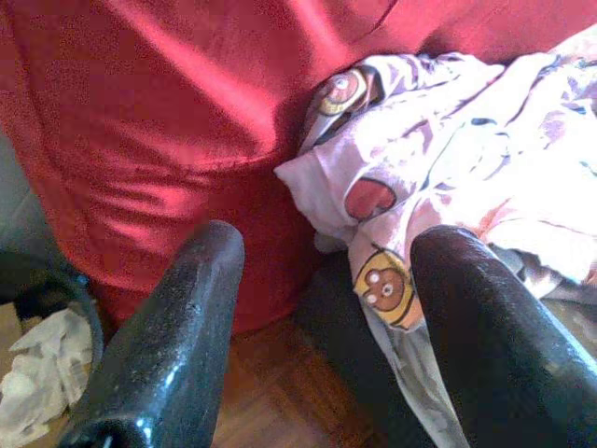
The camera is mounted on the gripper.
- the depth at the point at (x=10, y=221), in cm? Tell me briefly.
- Close to 46.7 cm.
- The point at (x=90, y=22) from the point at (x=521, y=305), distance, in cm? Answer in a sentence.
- It's about 22.8 cm.
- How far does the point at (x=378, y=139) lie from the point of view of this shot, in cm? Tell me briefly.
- Somewhere near 40.4 cm.
